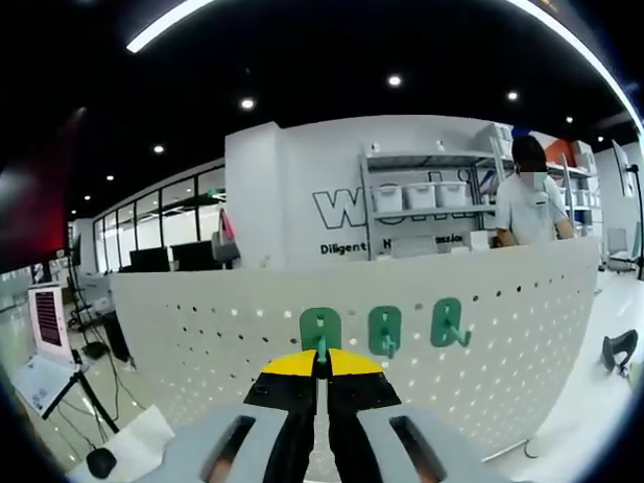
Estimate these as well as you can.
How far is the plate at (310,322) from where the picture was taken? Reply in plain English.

The picture puts the plate at (310,322) at a depth of 0.5 ft.

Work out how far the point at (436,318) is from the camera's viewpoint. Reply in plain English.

The distance from the camera to the point at (436,318) is 0.5 ft.

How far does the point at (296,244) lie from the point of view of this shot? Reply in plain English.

Seen from the camera, the point at (296,244) lies at a depth of 8.7 ft.

